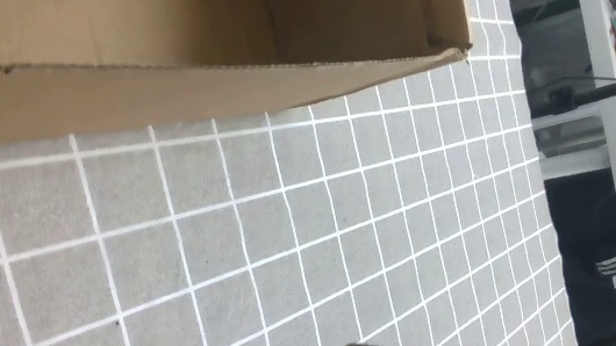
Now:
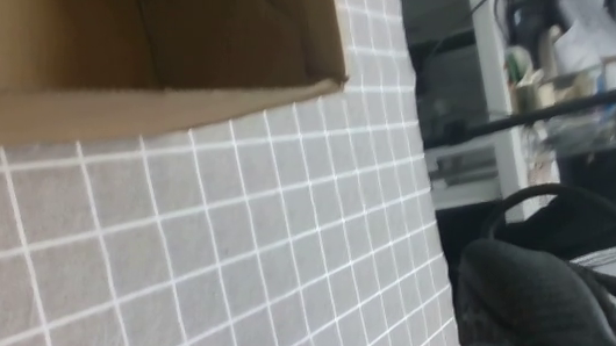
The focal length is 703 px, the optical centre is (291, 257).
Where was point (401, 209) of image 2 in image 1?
[510, 179]
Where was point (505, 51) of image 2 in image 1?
[610, 15]
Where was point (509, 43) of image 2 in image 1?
[615, 6]
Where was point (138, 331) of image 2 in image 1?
[269, 294]
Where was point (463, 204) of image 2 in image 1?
[568, 176]
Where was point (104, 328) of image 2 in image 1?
[240, 290]
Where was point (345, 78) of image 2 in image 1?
[469, 46]
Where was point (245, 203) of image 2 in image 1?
[361, 174]
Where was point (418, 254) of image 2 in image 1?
[528, 224]
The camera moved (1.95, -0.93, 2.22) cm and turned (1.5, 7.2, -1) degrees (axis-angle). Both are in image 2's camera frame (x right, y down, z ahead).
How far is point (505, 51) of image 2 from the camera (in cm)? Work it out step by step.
In image 1: (610, 15)
Lens distortion: small
With the camera's turn undone = (610, 15) rotated by (-1.5, -7.2, 1) degrees = (510, 51)
Shift in x = 510 − 505 = 5 px, too small to triangulate
Depth by eye ≈ 131.8 cm
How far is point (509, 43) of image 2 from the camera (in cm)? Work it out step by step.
In image 1: (615, 6)
Lens distortion: small
With the camera's turn undone = (615, 6) rotated by (-1.5, -7.2, 1) degrees = (515, 43)
Shift in x = 515 − 509 = 6 px, too small to triangulate
Depth by eye ≈ 134.1 cm
